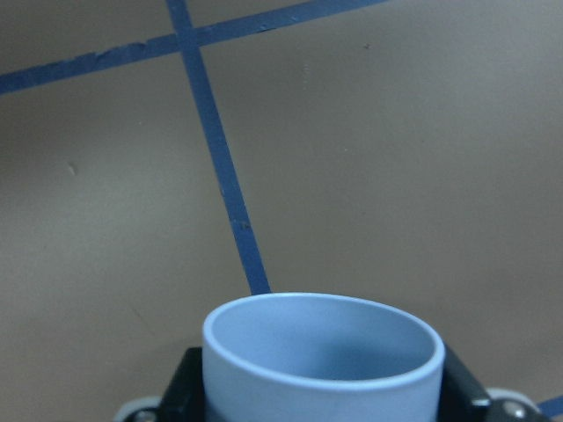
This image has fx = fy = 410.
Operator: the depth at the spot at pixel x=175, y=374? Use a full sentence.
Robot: The spot at pixel x=175, y=374 is at a depth of 5.1 inches.
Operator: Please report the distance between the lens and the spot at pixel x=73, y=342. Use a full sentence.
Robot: Looking through the camera, the spot at pixel x=73, y=342 is about 8.2 inches away.
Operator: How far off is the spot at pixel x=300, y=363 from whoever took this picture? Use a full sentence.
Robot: From the viewpoint of this photo, the spot at pixel x=300, y=363 is 6.5 inches away.
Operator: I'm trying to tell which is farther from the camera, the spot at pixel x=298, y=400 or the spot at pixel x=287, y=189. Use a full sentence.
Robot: Comparing the spot at pixel x=287, y=189 and the spot at pixel x=298, y=400, the more distant object is the spot at pixel x=287, y=189.
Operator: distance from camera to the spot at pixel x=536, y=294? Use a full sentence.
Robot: Along the camera's viewing axis, the spot at pixel x=536, y=294 is 9.0 inches out.
